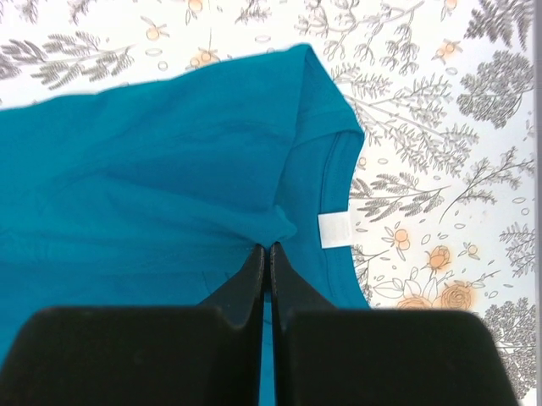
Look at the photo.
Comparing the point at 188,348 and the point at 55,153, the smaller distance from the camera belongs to the point at 188,348.
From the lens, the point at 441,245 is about 270 millimetres away.
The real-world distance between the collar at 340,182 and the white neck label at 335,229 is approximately 36 millimetres.
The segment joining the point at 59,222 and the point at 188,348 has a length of 221 millimetres.
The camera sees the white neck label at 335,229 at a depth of 248 millimetres.
